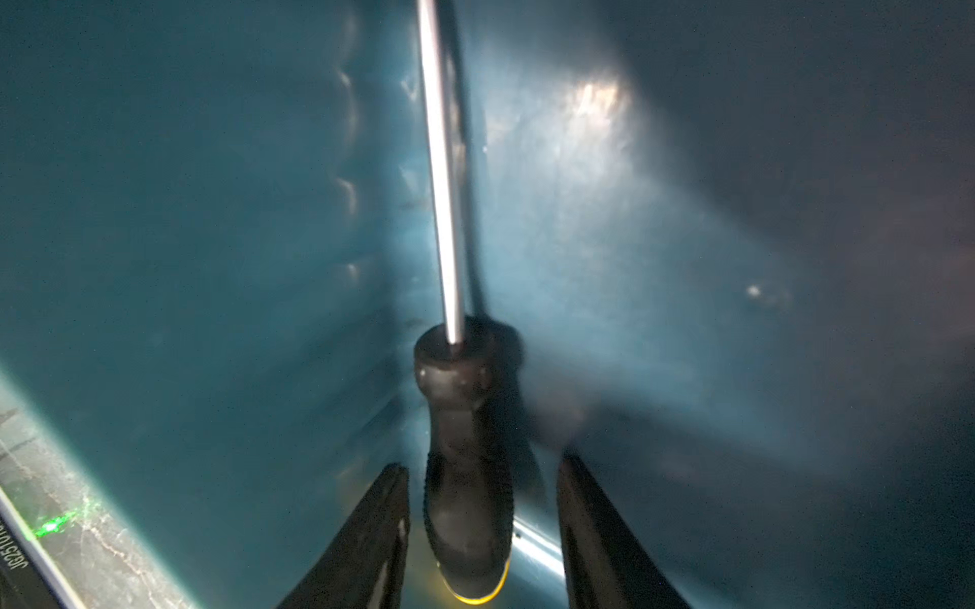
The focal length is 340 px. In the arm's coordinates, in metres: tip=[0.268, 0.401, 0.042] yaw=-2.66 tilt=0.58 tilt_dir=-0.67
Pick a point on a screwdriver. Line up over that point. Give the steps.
Screwdriver: pixel (468, 502)
Spot straight below the gripper: (498, 493)
Error right in the picture ≈ -0.006 m
Error up in the picture ≈ 0.001 m
Picture right, in the arm's axes = (cos(yaw), sin(yaw)) = (cos(-2.66), sin(-2.66)) = (-0.886, -0.463)
Picture up, in the arm's axes = (-sin(yaw), cos(yaw)) = (0.463, -0.886)
Move = error right × picture right + error up × picture up = -0.006 × (-0.886, -0.463) + 0.001 × (0.463, -0.886) = (0.006, 0.002) m
New position = tip + move = (0.268, 0.401) + (0.006, 0.002) = (0.274, 0.403) m
Distance to move = √(0.006² + 0.002²) = 0.006 m
Already lined up (within 0.02 m)? 0.006 < 0.02, so yes
